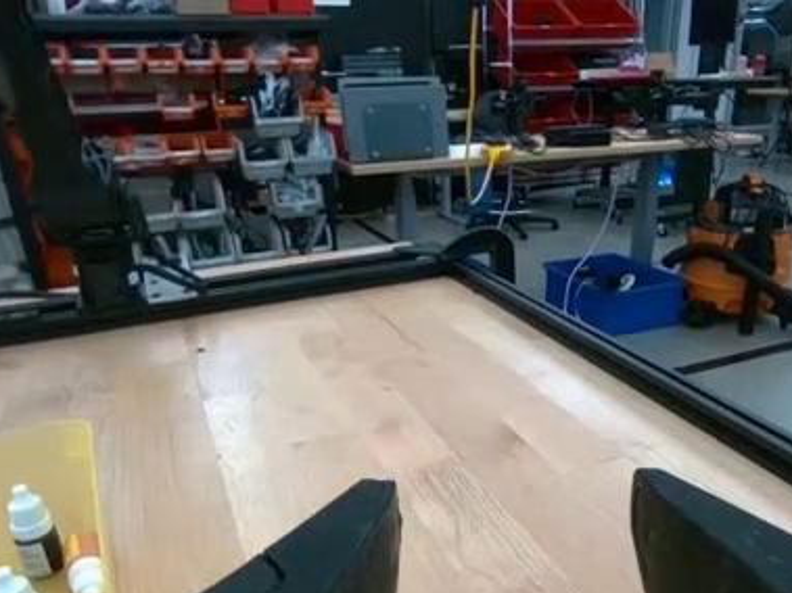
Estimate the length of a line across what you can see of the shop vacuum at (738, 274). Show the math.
Actual span ~ 60.9 cm
Opposite edges: (718, 189), (752, 333)
Span in pixels = sqrt((752 - 718)**2 + (333 - 189)**2) = 148 px
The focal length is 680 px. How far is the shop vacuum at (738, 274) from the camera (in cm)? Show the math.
Depth = focal length * actual span / span in pixels = 680 * 60.9 / 148 = 279.8 cm
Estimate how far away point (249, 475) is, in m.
0.416
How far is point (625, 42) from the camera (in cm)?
404.7
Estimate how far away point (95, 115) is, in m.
2.006
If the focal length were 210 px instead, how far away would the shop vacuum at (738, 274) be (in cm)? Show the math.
Depth = focal length * actual span / span in pixels = 210 * 60.9 / 148 = 86.4 cm
